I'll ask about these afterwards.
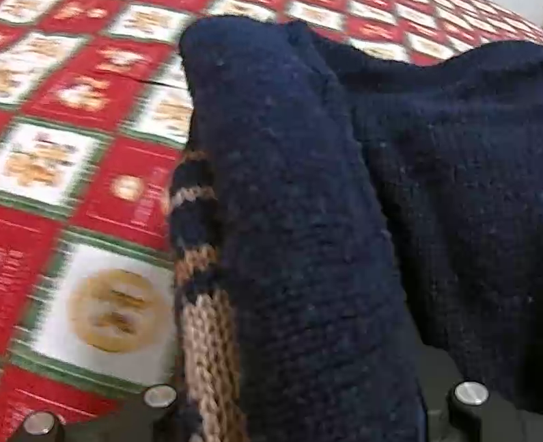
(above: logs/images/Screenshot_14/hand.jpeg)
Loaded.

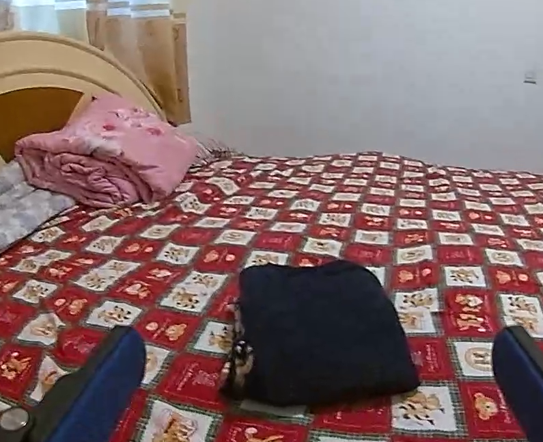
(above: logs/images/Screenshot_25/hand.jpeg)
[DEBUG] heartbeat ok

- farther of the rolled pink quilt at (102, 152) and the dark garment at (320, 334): rolled pink quilt
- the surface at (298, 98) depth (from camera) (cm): 249.7
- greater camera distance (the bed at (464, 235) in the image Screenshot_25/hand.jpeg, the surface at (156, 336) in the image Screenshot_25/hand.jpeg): bed at (464, 235) in the image Screenshot_25/hand.jpeg
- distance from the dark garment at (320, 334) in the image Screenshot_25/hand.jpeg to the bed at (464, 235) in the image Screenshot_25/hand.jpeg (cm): 57.4
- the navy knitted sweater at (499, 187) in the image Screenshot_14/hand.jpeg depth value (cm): 10.8
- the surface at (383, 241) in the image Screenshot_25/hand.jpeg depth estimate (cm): 93.1
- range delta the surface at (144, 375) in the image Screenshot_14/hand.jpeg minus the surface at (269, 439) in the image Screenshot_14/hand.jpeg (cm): 13.8
